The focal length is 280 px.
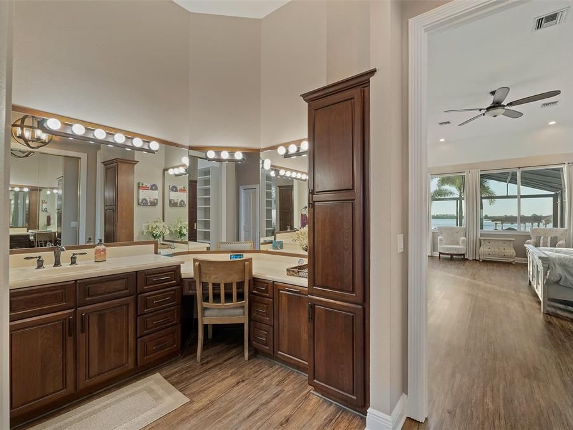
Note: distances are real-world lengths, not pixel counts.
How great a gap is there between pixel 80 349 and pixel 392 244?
2332 millimetres

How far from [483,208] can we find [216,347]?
27.5ft

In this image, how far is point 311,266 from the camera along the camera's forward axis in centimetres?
215

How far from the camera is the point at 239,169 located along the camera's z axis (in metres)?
3.49

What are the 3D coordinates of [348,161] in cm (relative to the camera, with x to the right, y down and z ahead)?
(44, -38, 195)

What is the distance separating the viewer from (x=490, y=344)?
2868 millimetres

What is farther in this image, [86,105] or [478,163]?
[478,163]

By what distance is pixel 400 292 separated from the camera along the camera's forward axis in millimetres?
1858

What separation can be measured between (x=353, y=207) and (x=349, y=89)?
0.82 meters

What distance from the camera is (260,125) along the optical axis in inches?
136

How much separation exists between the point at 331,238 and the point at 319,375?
1030mm

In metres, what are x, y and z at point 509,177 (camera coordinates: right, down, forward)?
(6.18, -1.04, 7.62)

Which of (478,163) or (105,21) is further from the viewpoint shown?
(478,163)

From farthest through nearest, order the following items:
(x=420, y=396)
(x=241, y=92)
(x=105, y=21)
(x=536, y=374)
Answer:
1. (x=241, y=92)
2. (x=105, y=21)
3. (x=536, y=374)
4. (x=420, y=396)

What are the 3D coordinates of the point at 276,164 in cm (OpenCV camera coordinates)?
(-12, -59, 331)

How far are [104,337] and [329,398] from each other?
1.78m

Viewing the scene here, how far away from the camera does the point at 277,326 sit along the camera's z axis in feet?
8.35

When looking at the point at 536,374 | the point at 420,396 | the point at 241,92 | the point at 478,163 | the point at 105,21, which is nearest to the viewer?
the point at 420,396

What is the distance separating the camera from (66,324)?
6.68 feet

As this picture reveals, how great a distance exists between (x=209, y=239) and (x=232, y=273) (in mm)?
1024

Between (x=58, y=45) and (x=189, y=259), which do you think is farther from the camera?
(x=189, y=259)

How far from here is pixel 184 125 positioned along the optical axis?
3.35 meters

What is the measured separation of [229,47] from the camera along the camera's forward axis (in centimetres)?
340
